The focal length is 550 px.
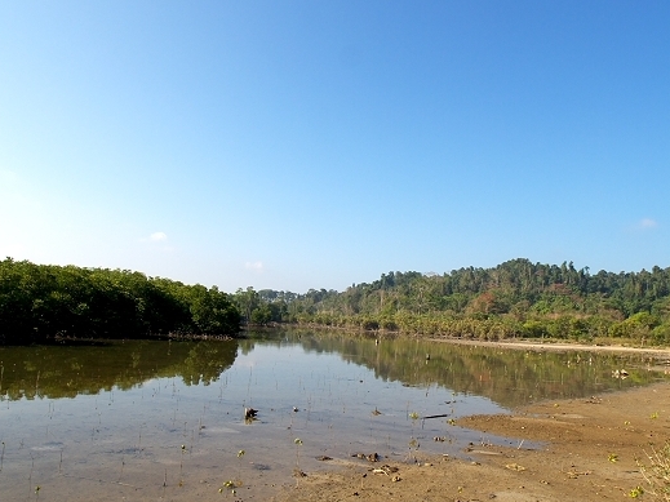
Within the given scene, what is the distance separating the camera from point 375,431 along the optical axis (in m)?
19.2

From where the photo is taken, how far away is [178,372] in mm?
34923

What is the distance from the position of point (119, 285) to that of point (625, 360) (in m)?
58.9

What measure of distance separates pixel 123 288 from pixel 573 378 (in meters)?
50.5

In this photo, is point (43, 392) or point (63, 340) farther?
point (63, 340)

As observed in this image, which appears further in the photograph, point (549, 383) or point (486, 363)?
point (486, 363)

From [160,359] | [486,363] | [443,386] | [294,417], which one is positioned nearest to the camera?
[294,417]

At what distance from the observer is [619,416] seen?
2319cm

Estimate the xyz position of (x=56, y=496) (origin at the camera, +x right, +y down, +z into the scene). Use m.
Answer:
(-5.57, 4.96, 11.44)

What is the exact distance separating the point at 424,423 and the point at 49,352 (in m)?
32.7

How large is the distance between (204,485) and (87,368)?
25.3 meters

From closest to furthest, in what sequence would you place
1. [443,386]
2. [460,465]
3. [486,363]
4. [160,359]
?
[460,465], [443,386], [160,359], [486,363]

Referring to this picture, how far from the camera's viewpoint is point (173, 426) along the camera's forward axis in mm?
18837

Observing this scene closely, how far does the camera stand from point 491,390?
31.9 metres

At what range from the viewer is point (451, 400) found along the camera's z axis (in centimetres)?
2735

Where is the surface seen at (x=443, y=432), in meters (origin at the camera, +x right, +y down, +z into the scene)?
(3.85, 6.44, 19.04)

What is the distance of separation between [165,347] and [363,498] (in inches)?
1828

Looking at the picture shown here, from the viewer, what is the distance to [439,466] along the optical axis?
14135 millimetres

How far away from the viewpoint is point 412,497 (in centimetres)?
1132

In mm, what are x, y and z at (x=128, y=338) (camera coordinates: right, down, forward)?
(-22995, 9978, 63456)

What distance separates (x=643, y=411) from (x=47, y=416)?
81.6 feet

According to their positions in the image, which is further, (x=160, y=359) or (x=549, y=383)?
(x=160, y=359)

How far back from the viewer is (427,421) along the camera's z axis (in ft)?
70.3
